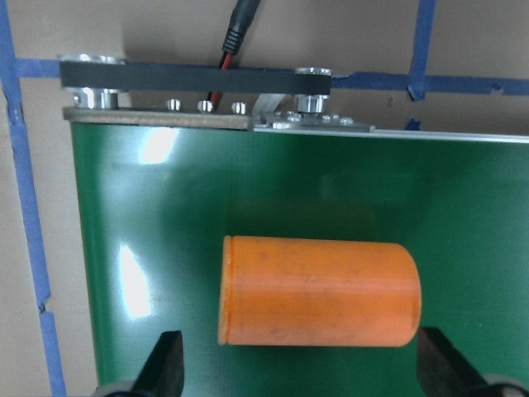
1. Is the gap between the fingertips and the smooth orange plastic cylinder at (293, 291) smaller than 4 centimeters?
yes
